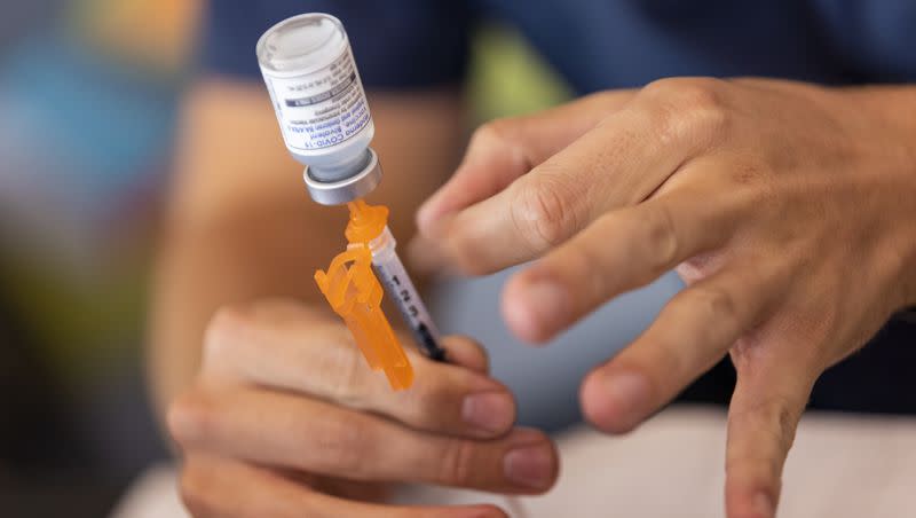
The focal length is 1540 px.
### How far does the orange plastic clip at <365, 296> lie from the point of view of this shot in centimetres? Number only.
38.0

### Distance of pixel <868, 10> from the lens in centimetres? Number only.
52.4

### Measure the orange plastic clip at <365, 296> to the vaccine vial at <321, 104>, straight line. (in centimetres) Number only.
5.6

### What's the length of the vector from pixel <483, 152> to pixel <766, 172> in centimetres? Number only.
7.7

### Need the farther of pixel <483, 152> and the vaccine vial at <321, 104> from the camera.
pixel <483, 152>

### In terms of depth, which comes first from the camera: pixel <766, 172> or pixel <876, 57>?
pixel <766, 172>

